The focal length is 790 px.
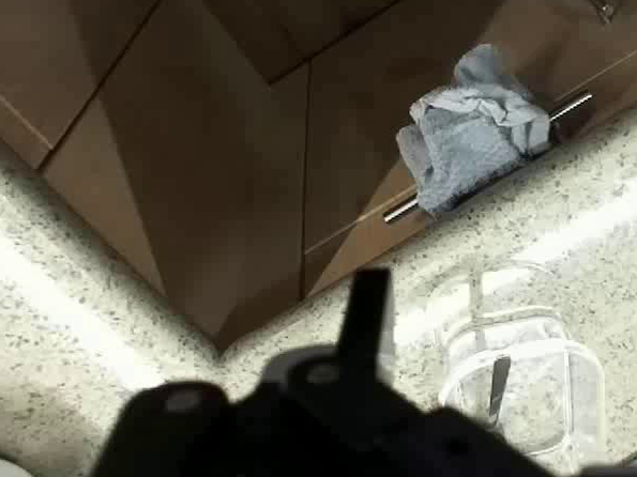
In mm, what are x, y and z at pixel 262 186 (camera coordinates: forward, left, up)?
(1009, 66, 65)

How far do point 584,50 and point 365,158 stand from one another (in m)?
0.267

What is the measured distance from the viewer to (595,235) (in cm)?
59.4

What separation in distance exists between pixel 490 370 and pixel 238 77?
0.768m

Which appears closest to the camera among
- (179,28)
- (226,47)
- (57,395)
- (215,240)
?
(57,395)

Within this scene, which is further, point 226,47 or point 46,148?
point 226,47

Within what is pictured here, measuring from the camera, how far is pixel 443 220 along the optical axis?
0.618m

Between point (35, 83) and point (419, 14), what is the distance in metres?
0.612

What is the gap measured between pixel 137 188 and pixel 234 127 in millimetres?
353

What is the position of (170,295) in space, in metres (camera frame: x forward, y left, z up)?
(0.684, 0.118, -0.047)

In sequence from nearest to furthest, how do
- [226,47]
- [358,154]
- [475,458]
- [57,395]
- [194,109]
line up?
[475,458]
[57,395]
[358,154]
[194,109]
[226,47]

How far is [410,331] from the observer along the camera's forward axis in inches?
25.12

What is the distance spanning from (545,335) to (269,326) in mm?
225

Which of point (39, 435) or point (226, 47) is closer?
point (39, 435)

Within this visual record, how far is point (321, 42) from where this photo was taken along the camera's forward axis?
1.371 m

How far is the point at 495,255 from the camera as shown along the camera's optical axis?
0.605 meters

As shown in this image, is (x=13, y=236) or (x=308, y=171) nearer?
(x=13, y=236)

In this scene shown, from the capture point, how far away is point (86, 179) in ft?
2.246

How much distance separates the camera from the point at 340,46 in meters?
1.279

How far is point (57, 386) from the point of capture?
2.151 ft

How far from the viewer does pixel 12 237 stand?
58.6 centimetres

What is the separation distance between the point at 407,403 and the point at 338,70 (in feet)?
3.681

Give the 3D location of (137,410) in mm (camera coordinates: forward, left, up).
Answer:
(113, 24, -23)
